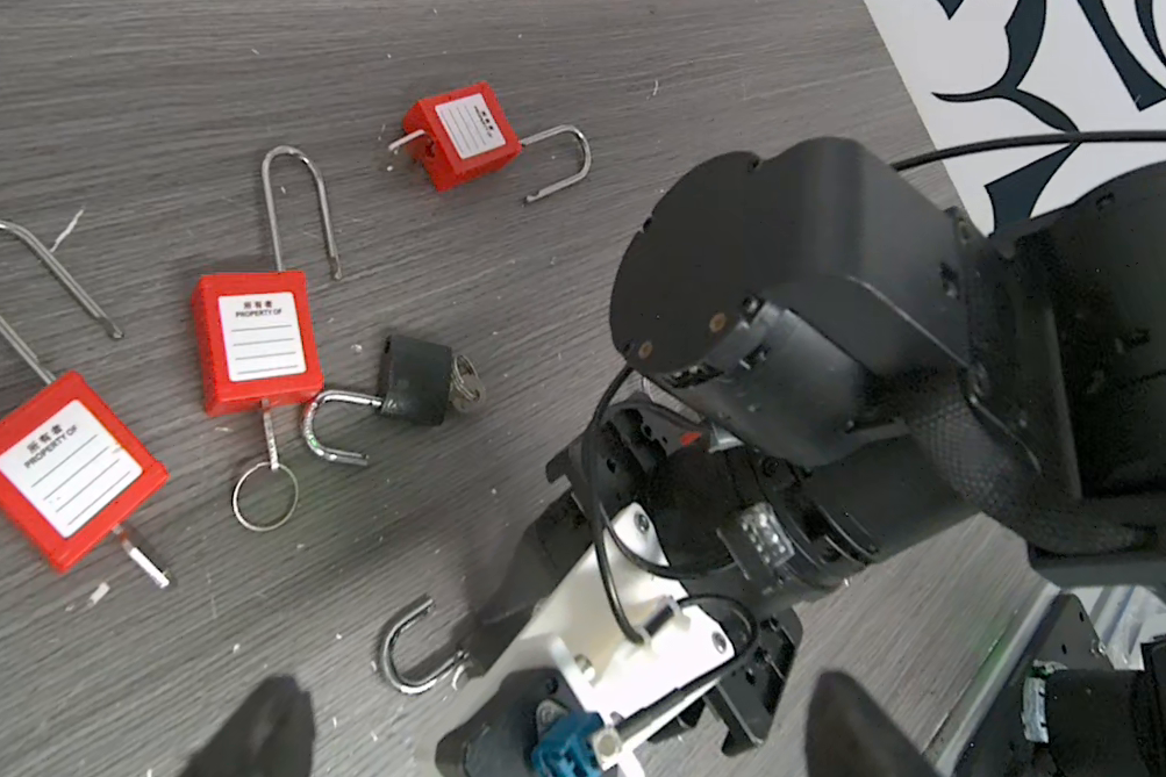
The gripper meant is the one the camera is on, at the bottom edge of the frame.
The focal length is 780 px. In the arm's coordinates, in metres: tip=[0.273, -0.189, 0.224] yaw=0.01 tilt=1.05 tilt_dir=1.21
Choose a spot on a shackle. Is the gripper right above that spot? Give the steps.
Shackle: at (413, 650)
Going straight down, the gripper lands at: (192, 716)
Gap right in the picture: about 0.077 m
Gap up in the picture: about 0.020 m
Picture right, in the arm's axes = (cos(yaw), sin(yaw)) = (cos(0.01), sin(0.01)) = (1.000, 0.010)
Picture up, in the arm's axes = (-sin(yaw), cos(yaw)) = (-0.010, 1.000)
Move = gap right * picture right + gap up * picture up = 0.077 * (1.000, 0.010) + 0.020 * (-0.010, 1.000) = (0.077, 0.021) m
Target = tip + move = (0.273, -0.189) + (0.077, 0.021) = (0.350, -0.168) m
Distance to move = sqrt(0.077^2 + 0.021^2) = 0.080 m
Lined up (within 0.02 m)? 0.080 >= 0.02, so no
